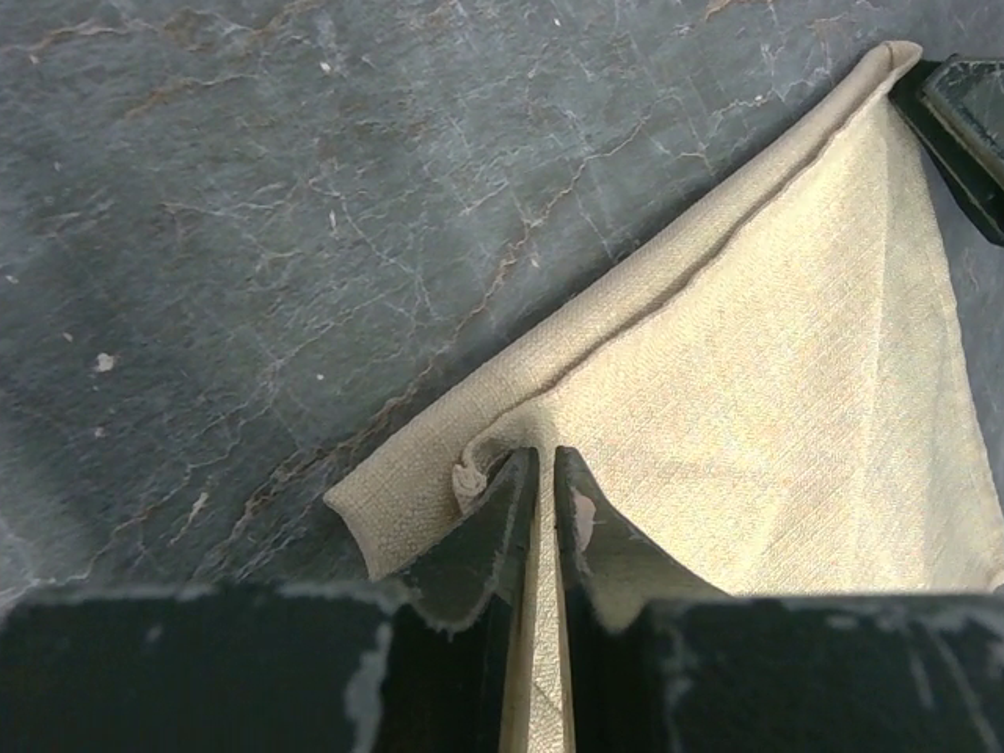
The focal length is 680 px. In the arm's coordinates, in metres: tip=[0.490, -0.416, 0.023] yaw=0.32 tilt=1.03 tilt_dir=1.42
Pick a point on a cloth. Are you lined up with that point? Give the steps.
Cloth: at (747, 372)
Where the gripper would land if it went straight down: (526, 460)
Error right in the picture ≈ 0.078 m
Error up in the picture ≈ 0.019 m
Picture right, in the arm's axes = (cos(yaw), sin(yaw)) = (cos(0.32), sin(0.32)) = (0.949, 0.315)
Picture up, in the arm's axes = (-sin(yaw), cos(yaw)) = (-0.315, 0.949)
Move = error right · picture right + error up · picture up = 0.078 · (0.949, 0.315) + 0.019 · (-0.315, 0.949) = (0.068, 0.043) m
New position = tip + move = (0.490, -0.416) + (0.068, 0.043) = (0.558, -0.373) m
Length of the move = √(0.068² + 0.043²) = 0.080 m
Lined up (within 0.02 m)? 0.080 ≥ 0.02, so no
